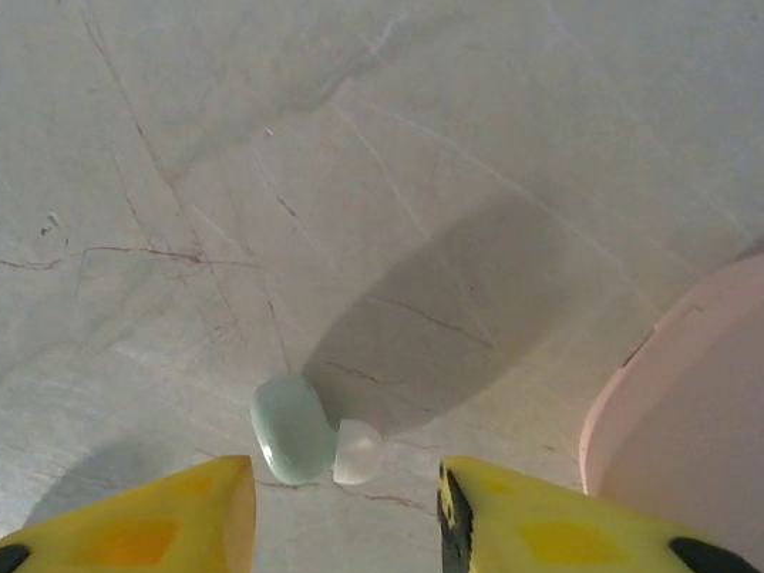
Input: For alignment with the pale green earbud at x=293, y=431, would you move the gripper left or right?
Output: left
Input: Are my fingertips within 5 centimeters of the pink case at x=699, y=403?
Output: No.
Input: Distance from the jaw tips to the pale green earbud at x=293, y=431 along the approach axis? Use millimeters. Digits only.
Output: 19
